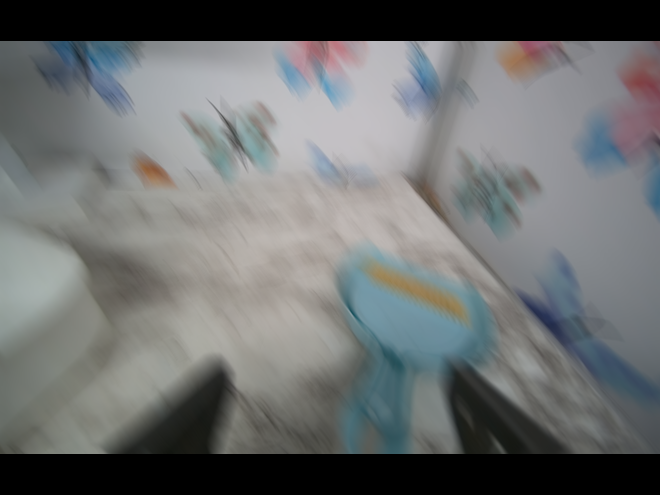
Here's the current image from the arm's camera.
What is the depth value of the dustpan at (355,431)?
5.0 inches
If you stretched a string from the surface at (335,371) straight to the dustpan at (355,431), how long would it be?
2.3 inches
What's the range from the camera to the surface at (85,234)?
10.7 inches
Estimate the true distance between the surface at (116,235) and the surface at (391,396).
13.3 inches
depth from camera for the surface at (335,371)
7.3 inches
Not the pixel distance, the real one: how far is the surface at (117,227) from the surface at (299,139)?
11.7 inches
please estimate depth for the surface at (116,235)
10.8 inches
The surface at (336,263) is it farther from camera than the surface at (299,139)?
no
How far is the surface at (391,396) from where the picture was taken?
5.8 inches
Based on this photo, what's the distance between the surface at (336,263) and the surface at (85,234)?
11.8 inches
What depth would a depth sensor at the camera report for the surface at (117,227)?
11.4 inches
